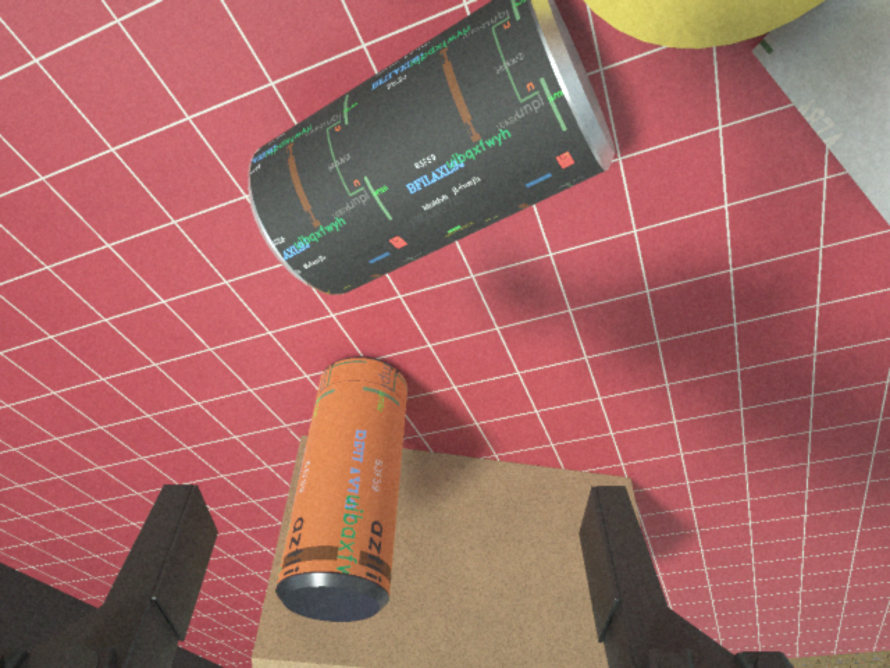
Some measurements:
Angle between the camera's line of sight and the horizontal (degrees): 44°
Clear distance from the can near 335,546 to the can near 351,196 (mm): 89 millimeters
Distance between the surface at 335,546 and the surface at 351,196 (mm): 159 millimeters
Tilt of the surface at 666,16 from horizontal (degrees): 0°
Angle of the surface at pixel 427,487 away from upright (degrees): 0°
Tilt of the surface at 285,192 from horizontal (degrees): 47°
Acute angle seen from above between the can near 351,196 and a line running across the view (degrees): 32°
